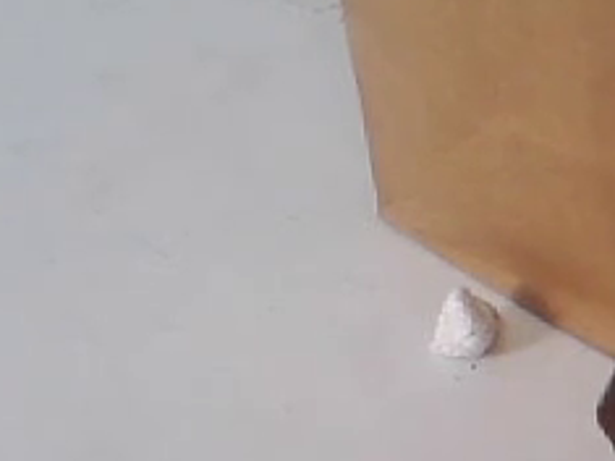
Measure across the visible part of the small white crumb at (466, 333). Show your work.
True size ≈ 1.9 cm
Edges: (461, 360), (474, 293)
Size in the image = √((474 - 461)² + (360 - 293)²) = 68 px
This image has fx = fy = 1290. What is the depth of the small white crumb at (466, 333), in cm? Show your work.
Distance from the camera = focal length × true size / size in the image = 1290 × 1.9 / 68 = 36.0 cm
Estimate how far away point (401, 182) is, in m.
0.388
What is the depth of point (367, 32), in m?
0.353
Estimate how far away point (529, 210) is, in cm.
34.7
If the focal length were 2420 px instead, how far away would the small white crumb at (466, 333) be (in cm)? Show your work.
Distance from the camera = focal length × true size / size in the image = 2420 × 1.9 / 68 = 67.6 cm
